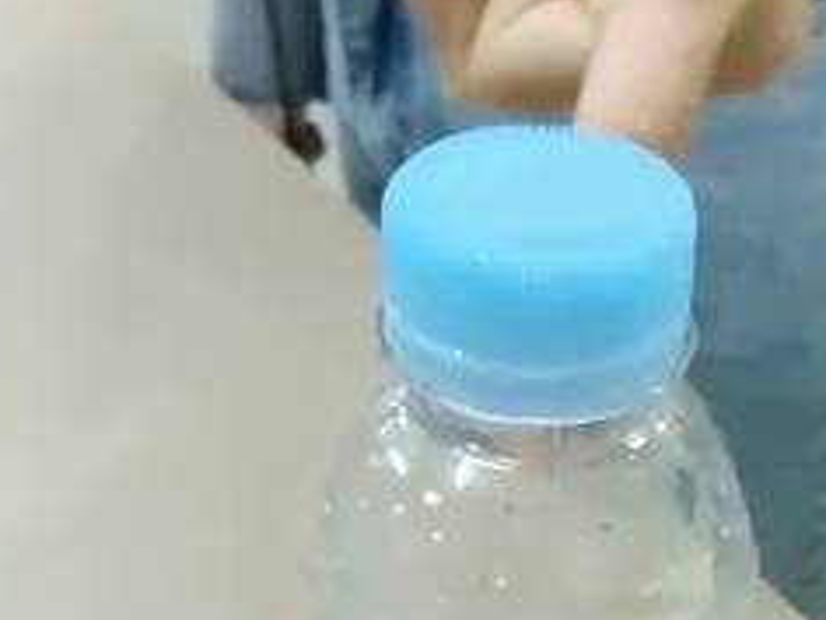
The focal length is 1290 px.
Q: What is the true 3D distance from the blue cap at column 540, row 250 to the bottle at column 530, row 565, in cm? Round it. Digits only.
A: 4
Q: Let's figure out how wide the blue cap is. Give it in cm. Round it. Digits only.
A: 3
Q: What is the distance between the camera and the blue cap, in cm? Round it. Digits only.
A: 11
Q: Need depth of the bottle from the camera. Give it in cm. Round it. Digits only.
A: 13
